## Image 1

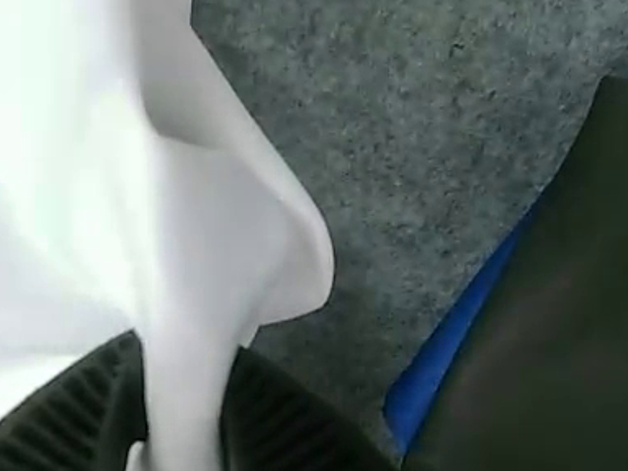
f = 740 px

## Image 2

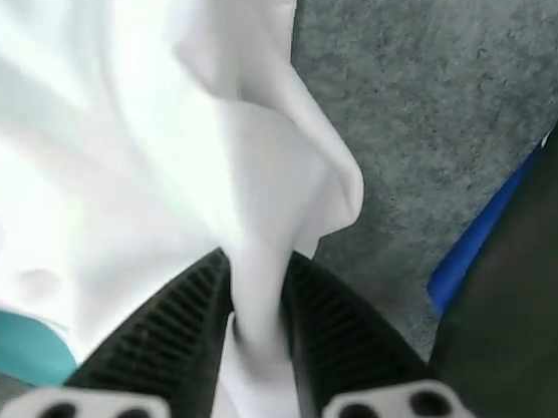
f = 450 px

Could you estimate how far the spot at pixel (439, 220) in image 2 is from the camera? Maybe 8.0 inches.
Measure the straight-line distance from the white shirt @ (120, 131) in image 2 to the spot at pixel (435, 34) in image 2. roughly 4.9 inches
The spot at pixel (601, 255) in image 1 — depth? Somewhere near 7.2 inches.
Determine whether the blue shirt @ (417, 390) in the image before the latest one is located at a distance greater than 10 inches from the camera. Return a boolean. False
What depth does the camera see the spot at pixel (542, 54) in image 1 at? Around 7.9 inches.
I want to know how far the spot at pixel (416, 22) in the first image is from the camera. 7.7 inches or so.
